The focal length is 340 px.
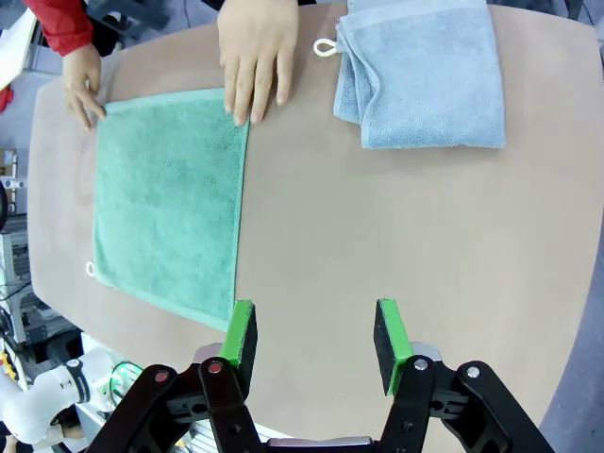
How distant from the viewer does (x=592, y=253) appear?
0.908ft

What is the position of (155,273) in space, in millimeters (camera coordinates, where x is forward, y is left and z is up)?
(524, 245, -64)

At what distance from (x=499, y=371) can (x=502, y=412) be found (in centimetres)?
32.6

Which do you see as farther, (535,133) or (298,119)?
(298,119)

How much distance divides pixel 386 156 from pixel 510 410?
1.053ft

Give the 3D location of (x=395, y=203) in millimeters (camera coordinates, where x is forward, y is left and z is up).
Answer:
(364, -100, 34)

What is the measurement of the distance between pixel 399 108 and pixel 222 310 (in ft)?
1.16

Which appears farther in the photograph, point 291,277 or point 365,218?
point 291,277

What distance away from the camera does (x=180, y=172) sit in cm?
48.0

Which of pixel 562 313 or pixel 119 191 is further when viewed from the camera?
pixel 119 191

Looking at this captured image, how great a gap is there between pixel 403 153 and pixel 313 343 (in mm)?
255

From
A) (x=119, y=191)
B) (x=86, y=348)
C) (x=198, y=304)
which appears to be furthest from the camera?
(x=86, y=348)

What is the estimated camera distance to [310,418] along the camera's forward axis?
435 millimetres

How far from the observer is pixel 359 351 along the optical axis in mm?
397

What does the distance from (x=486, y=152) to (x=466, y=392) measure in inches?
11.98

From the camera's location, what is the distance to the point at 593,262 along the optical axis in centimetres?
27.7

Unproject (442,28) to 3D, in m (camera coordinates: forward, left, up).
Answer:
(0.287, -0.142, 0.212)

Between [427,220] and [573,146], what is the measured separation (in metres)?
0.19

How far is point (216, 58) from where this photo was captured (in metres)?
0.44

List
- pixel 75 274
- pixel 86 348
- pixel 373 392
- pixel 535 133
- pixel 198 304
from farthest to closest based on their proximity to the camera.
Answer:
pixel 86 348 → pixel 75 274 → pixel 198 304 → pixel 373 392 → pixel 535 133

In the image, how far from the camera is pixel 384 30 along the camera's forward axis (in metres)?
0.31

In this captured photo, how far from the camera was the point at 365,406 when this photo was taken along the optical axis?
1.312 feet

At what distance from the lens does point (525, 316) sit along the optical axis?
31.4cm
